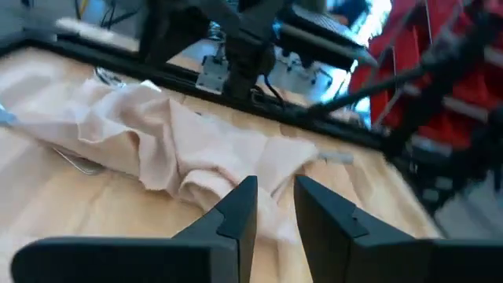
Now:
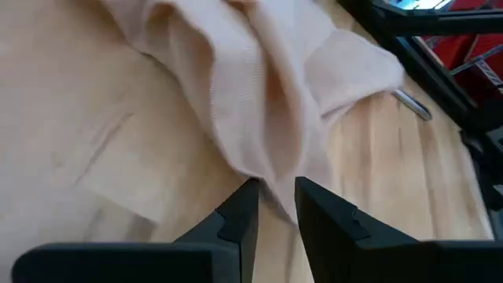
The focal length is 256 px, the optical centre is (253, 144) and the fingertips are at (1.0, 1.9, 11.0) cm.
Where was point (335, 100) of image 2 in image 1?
[277, 182]
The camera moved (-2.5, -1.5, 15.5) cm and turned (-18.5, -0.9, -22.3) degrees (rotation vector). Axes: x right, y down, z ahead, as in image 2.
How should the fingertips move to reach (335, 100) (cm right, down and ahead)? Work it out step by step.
In image 1: (277, 182)
Lens distortion: small
Corrected for the turn = (277, 182) rotated by (18.5, 0.9, 22.3) degrees = (281, 108)
Shift in x = 281 - 335 = -54 px
Pixels from centre = 281 - 253 = 28 px
Depth = (focal length × move right - pixels from centre × move ahead) / shift = (256 × (-2.5) - 28 × 15.5) / (-54) = (-640 - 434) / (-54) = -1074 / (-54) = 19.9 cm
Right of the camera = (x - centre x) × depth / focal length = (335 - 253) × 19.9 / 256 = 6.4 cm
Down from the camera = (y - centre y) × depth / focal length = (100 - 144) × 19.9 / 256 = -3.4 cm
Offset = (right, down, depth) - fingertips = (6.4, -3.4, 19.9) - (1.0, 1.9, 11.0) = (5.4, -5.3, 8.9) cm
Between the fingers? no
